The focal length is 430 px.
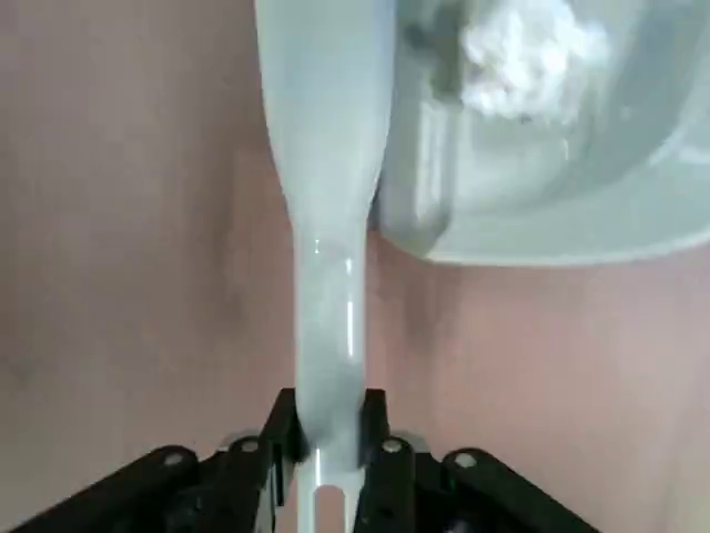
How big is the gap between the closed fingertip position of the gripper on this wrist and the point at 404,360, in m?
0.09

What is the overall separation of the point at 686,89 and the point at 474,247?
0.332 feet

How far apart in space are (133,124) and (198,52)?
43mm

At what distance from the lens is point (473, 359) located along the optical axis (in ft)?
0.77

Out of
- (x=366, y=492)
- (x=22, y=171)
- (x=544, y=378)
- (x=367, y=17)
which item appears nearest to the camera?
(x=366, y=492)

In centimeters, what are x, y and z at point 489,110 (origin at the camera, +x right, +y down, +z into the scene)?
(5.5, -6.7, 17.7)

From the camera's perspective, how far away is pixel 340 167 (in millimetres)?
128

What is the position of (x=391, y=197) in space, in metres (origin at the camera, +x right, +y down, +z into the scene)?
(0.015, -0.034, 0.192)

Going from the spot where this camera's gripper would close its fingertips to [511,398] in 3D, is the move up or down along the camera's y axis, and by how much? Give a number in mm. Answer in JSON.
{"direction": "down", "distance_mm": 21}

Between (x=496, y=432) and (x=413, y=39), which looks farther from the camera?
(x=496, y=432)

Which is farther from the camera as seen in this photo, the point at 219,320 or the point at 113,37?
the point at 219,320

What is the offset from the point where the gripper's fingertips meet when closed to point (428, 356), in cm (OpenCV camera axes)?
(4.7, -0.5, 7.8)

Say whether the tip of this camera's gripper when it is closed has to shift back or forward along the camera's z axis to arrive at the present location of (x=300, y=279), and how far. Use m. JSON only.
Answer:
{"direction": "back", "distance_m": 0.022}

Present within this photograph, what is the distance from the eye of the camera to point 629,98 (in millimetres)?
175

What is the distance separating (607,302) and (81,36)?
0.27 meters

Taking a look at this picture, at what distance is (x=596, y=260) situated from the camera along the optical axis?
19.0 cm

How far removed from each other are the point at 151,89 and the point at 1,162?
7.8 cm

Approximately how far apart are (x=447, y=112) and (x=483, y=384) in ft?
0.48

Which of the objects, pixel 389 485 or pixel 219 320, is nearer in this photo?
pixel 389 485

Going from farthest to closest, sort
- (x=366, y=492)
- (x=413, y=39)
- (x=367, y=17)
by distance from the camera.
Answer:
(x=413, y=39) → (x=367, y=17) → (x=366, y=492)

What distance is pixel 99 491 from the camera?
92 mm

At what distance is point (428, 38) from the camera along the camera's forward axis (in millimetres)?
166

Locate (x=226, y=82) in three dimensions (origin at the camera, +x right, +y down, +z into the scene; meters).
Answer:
(-0.055, -0.080, 0.181)

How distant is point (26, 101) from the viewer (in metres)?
0.18

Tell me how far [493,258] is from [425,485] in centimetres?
12.4

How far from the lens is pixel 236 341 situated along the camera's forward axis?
0.23 meters

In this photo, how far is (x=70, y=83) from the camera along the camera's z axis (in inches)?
7.09
